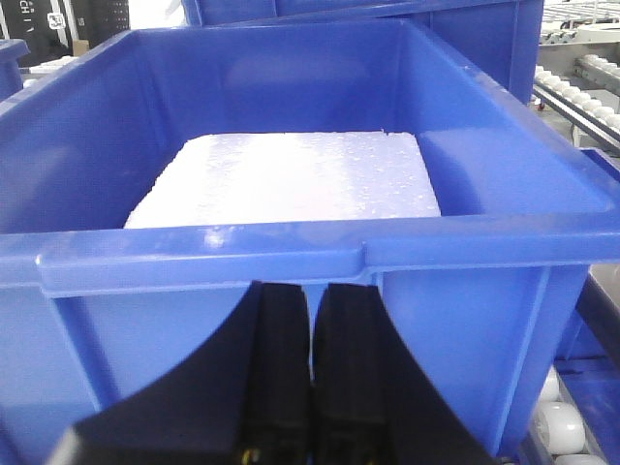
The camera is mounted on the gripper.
Work out which of pixel 188,310 and pixel 177,417 is closer to the camera. pixel 177,417
What depth does the camera see pixel 20,201 at (centimetres)? Leave out the unit. 30.9
Is pixel 20,321 in excess of 50 cm from the lens? Answer yes or no. No
Which of pixel 109,368 and pixel 147,108 is at the greater distance from the camera? pixel 147,108
How far from pixel 177,417 is pixel 34,140 (centimetres)? Leave out the unit. 32.3
Distance of pixel 34,140 from the lens (centimetres)? Leave out the unit. 33.2
how far is pixel 20,201 from pixel 188,310 in real life
Give it in centimetres. Leave out the unit. 16.9
